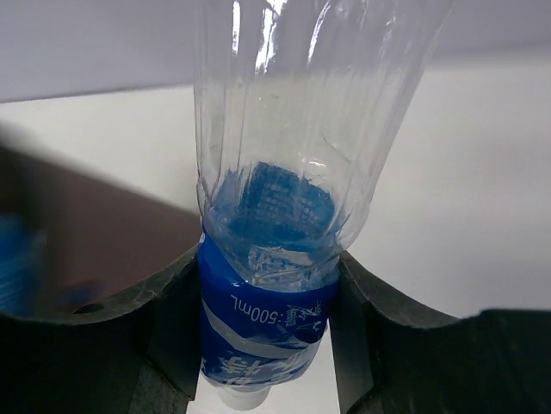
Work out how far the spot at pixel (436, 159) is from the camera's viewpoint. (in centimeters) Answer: 35.4 cm
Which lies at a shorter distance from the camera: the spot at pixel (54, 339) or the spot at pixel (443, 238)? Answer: The spot at pixel (54, 339)
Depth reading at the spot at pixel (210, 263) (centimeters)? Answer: 10.4 cm
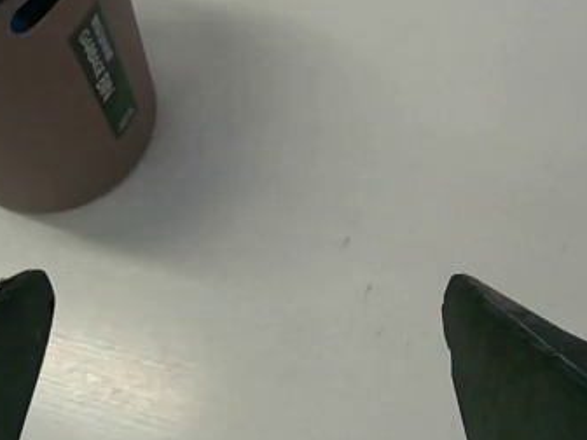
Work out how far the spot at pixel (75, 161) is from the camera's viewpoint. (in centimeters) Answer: 41.9 cm
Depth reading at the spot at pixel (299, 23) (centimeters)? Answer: 53.6 cm
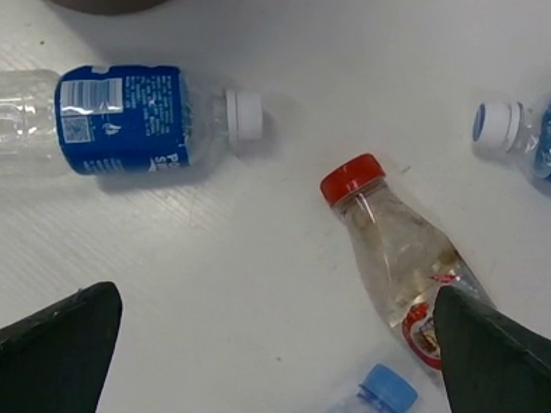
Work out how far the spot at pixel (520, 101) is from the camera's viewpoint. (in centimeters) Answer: 37.9 cm
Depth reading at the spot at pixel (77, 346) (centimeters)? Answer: 12.3 cm
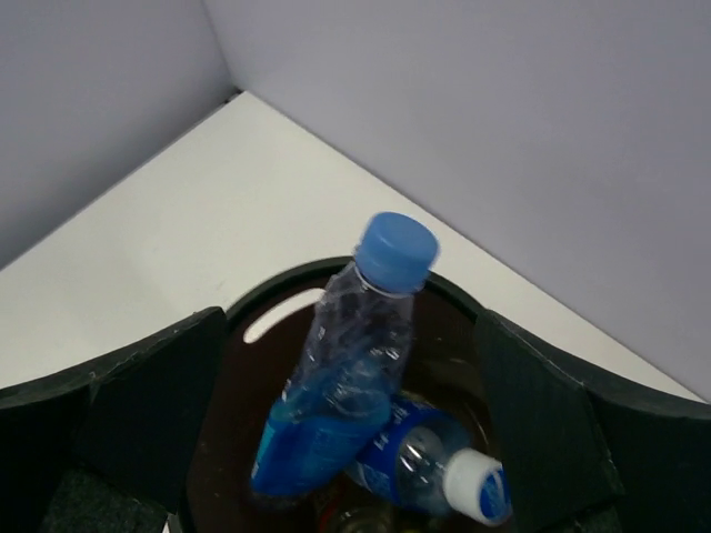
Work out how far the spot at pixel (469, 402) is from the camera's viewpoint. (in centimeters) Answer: 26.1 cm
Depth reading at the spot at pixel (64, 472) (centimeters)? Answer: 7.1 cm
